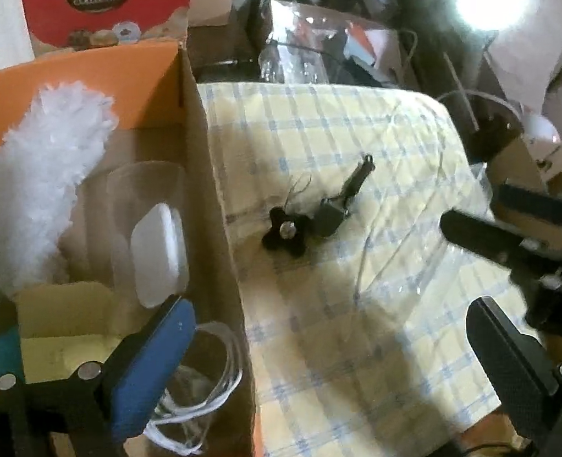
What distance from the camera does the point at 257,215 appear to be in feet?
0.988

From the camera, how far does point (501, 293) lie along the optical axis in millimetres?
329

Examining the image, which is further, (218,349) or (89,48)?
(89,48)

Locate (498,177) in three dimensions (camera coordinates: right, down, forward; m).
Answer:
(0.301, -0.069, 0.395)

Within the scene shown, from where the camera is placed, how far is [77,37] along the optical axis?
1.425 feet

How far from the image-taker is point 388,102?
0.401 metres

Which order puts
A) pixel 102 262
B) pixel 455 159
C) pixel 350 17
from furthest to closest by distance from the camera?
1. pixel 350 17
2. pixel 455 159
3. pixel 102 262

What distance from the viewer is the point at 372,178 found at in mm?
348

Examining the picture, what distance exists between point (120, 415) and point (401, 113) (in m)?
0.433

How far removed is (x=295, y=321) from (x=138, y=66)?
0.239 metres

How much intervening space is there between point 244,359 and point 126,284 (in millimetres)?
139

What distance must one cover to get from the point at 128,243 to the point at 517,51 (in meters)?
1.109

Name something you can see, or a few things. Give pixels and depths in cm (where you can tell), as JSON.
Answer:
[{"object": "checked cloth", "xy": [358, 344], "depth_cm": 27.5}, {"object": "white cable", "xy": [199, 385]}, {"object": "clear case", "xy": [150, 234]}, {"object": "flower-shaped mount", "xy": [315, 213], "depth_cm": 30.8}, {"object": "orange cardboard box", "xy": [217, 229], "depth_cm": 19.3}, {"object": "white duster", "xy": [35, 186]}]

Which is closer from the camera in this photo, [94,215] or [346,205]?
[94,215]

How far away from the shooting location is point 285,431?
233 millimetres

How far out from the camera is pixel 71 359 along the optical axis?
0.500 ft

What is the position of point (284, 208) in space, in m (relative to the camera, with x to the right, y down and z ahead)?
(0.003, -0.018, 0.309)

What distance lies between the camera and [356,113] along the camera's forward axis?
380 millimetres
